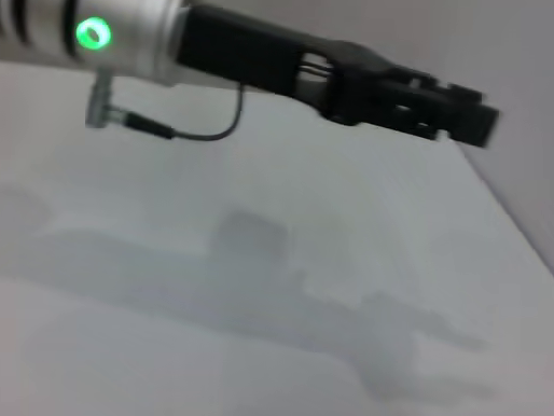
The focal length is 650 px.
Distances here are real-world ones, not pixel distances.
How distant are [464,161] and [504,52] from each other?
0.11 meters

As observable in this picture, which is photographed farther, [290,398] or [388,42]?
[388,42]

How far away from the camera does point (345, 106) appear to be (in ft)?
0.97

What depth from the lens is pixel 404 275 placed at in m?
0.49

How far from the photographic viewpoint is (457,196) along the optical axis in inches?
23.55

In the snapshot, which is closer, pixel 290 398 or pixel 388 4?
pixel 290 398

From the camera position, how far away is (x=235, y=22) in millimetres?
289

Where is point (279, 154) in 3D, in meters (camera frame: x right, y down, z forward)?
(0.002, -0.048, 0.589)

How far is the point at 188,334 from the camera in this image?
404 mm

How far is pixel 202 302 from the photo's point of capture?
42.8 cm

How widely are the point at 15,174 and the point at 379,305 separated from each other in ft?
0.92

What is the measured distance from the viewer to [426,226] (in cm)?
55.0

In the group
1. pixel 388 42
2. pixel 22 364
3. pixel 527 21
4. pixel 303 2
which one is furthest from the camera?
pixel 303 2

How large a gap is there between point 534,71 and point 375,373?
32.1cm

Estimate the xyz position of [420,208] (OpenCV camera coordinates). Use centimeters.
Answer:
(12.7, 0.0, 57.1)

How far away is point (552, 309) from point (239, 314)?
0.25m

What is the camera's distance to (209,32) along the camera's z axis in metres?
0.29

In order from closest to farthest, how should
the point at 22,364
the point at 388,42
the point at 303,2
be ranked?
1. the point at 22,364
2. the point at 388,42
3. the point at 303,2

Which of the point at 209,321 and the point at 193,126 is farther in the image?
the point at 193,126

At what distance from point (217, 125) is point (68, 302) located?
0.823ft

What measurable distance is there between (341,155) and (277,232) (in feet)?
0.47

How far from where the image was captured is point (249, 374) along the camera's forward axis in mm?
390

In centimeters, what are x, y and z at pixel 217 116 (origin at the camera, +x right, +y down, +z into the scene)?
(-5.6, -8.6, 61.6)
